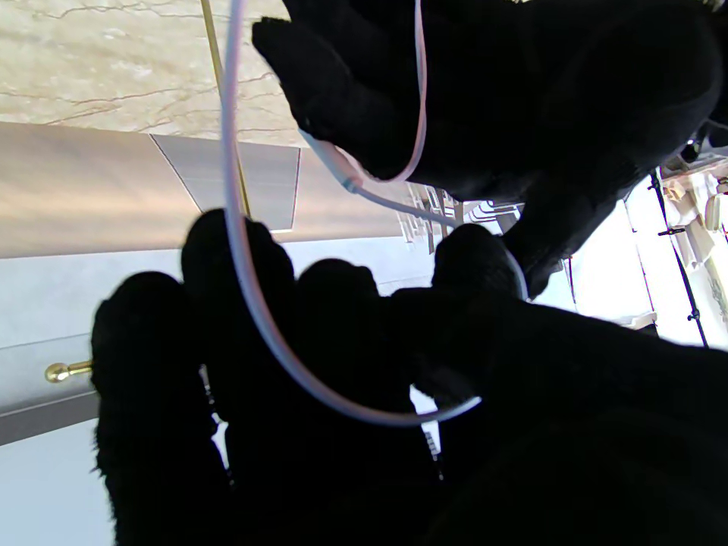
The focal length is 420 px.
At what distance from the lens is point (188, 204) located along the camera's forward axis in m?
0.546

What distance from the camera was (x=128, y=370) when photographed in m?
0.082

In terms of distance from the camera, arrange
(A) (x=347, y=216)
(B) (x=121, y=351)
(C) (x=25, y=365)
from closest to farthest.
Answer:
1. (B) (x=121, y=351)
2. (C) (x=25, y=365)
3. (A) (x=347, y=216)

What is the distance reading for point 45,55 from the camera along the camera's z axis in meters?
0.337

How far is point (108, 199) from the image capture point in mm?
486

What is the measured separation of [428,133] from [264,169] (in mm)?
523

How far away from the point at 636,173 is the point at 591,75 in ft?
0.119

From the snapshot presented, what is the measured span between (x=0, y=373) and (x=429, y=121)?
47.7 centimetres

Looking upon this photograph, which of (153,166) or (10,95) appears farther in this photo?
(153,166)

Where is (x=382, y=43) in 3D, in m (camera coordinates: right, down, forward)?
(0.006, -0.070, 0.126)

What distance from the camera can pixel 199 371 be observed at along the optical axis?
0.089 metres

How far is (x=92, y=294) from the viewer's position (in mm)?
463

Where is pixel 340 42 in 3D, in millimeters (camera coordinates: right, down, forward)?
(-7, -67, 119)

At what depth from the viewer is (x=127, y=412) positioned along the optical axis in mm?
83

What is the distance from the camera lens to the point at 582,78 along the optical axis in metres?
0.137

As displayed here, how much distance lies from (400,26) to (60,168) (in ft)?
1.564

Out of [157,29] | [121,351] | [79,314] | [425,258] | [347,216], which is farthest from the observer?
[425,258]

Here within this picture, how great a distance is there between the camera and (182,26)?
0.337 meters

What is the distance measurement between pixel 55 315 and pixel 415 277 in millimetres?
577

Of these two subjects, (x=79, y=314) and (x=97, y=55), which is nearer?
(x=97, y=55)

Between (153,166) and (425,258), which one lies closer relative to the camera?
(153,166)

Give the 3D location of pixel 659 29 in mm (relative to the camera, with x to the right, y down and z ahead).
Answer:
(95, -79, 128)

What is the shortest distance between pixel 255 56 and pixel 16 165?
0.911 ft
